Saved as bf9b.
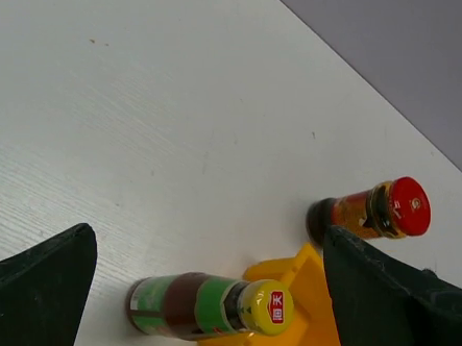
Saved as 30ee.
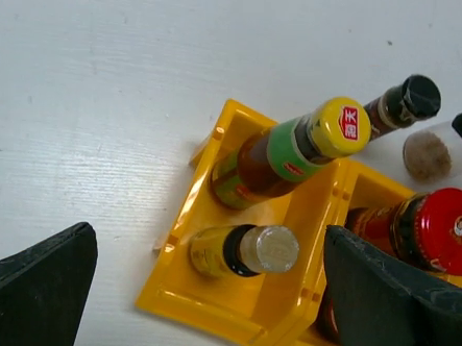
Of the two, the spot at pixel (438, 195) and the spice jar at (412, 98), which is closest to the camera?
The spot at pixel (438, 195).
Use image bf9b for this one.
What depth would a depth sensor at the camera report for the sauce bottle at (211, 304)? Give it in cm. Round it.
27cm.
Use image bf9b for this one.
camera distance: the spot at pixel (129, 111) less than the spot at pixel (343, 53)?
Yes.
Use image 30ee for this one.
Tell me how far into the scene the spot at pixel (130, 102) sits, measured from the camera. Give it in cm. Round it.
39cm.
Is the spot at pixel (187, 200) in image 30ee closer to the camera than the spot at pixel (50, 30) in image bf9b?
Yes.
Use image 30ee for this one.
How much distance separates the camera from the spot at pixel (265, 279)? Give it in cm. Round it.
38cm.
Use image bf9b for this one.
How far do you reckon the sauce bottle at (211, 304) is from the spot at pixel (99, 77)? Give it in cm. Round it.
27cm.
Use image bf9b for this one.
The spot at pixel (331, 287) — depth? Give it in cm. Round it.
14cm.
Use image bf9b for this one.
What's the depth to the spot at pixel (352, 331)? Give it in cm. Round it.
11cm.
